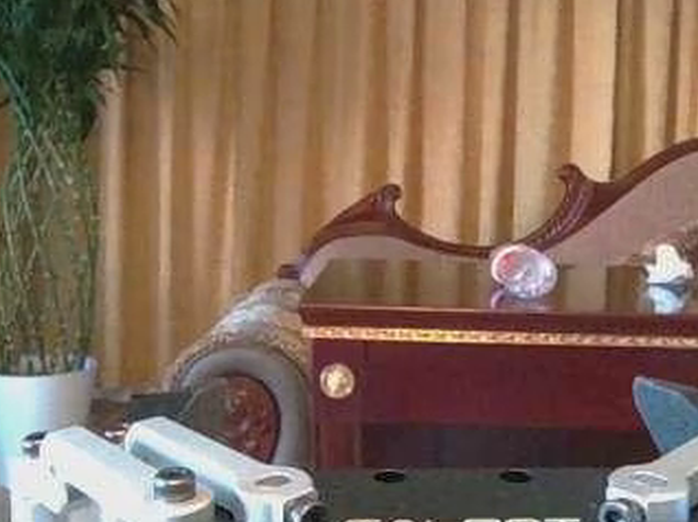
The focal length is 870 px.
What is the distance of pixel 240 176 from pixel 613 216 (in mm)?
1374

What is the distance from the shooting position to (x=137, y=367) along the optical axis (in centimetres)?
333.7

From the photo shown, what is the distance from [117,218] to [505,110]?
1.499 m

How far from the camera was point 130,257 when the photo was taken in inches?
129.57

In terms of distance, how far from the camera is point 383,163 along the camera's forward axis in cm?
320.9

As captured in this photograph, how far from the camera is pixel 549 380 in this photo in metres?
1.110

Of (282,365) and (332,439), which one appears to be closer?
(332,439)

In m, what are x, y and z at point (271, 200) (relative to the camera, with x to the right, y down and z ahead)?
(-0.287, -0.230, 3.249)

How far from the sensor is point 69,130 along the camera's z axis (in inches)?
103.62

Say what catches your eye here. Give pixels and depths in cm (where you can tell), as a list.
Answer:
- table [672, 369]
- bottle [519, 270]: 118.2 cm

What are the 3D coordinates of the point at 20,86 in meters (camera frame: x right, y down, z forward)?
(-0.947, -0.508, 2.512)

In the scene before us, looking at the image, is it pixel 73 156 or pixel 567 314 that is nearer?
pixel 567 314

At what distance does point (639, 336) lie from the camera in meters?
1.091

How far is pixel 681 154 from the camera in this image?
103.74 inches

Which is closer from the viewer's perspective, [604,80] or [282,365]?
[282,365]

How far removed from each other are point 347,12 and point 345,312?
2256mm

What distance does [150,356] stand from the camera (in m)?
3.320

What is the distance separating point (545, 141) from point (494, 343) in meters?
2.201
